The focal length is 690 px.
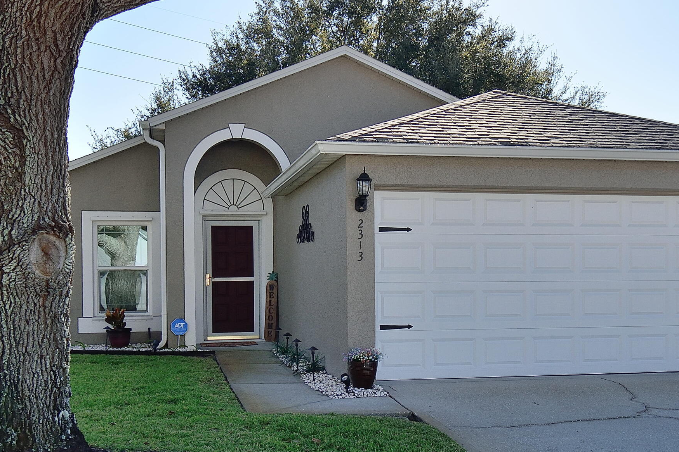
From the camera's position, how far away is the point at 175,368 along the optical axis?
9.56m

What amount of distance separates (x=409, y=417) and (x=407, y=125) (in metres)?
3.63

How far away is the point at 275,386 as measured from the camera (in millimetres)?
8219

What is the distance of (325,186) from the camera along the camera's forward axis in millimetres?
8648

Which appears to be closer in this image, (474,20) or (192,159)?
(192,159)

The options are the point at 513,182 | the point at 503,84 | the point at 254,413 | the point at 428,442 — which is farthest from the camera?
the point at 503,84

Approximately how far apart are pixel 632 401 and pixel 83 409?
5.52 metres

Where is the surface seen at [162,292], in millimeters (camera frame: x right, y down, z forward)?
(-3098, 1166, 12000)

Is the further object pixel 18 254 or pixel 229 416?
pixel 229 416

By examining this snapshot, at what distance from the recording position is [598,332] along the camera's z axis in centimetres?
854

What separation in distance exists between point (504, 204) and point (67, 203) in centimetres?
516

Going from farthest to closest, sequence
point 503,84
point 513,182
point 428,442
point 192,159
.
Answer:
point 503,84 → point 192,159 → point 513,182 → point 428,442

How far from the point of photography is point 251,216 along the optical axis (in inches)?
506

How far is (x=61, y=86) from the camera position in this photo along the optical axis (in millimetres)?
4950

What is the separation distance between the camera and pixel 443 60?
80.3ft

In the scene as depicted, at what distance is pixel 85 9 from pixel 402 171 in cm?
403

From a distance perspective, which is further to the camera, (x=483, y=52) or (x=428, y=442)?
(x=483, y=52)

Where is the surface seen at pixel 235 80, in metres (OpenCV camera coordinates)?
(-3.89, -5.46, 25.78)

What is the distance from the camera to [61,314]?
15.9 ft

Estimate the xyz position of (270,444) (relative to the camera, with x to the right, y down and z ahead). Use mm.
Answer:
(-538, 1704, 5394)

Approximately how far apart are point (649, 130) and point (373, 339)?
467cm

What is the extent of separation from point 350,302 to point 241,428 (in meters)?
2.17

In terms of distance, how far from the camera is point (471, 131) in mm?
8418
